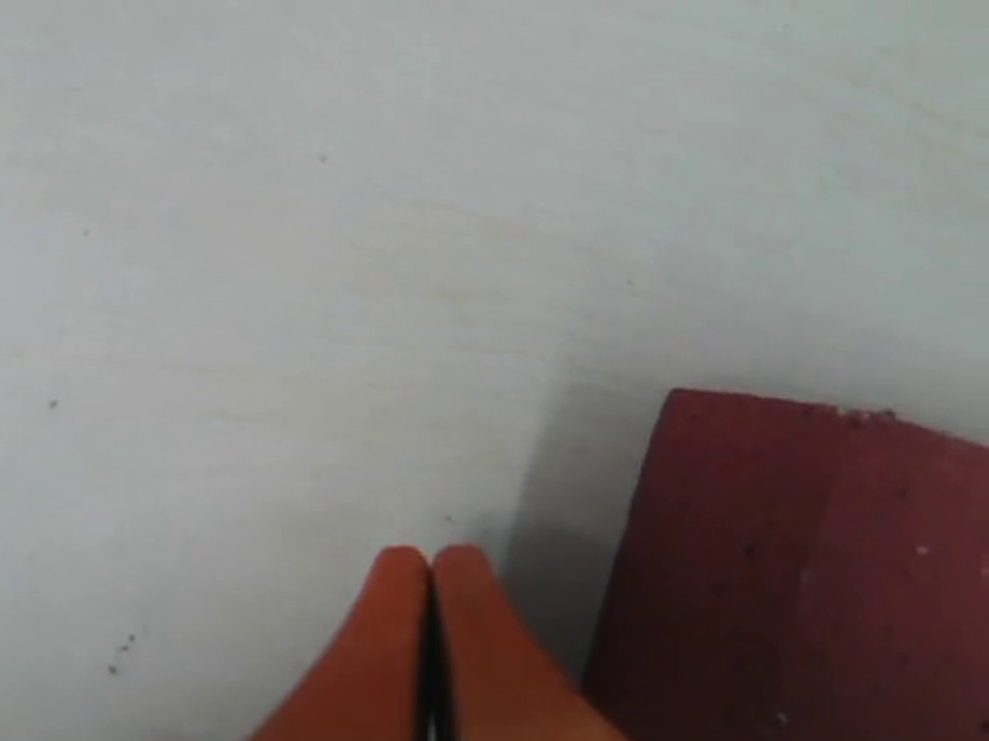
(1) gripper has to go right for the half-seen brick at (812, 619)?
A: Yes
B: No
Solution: A
